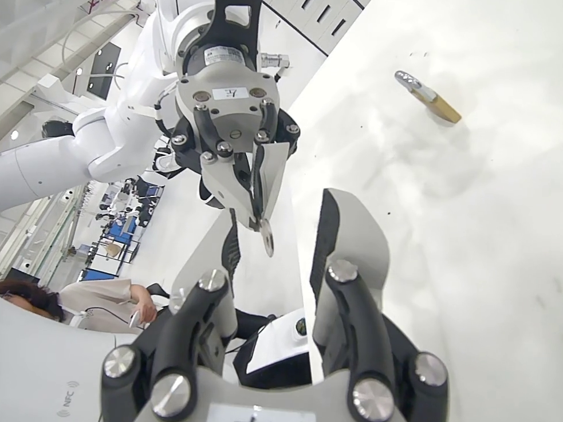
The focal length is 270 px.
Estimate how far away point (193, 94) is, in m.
0.194
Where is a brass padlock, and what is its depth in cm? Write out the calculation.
Pixel: (428, 95)
Edge pixels: (398, 70), (456, 123)
Size in the image = √((456 - 398)² + (123 - 70)²) = 79 px
Actual size ≈ 6.9 cm
Depth = focal length × actual size / size in the image = 270 × 6.9 / 79 = 23.6 cm
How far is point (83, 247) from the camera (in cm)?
478.4
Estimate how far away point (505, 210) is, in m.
0.179
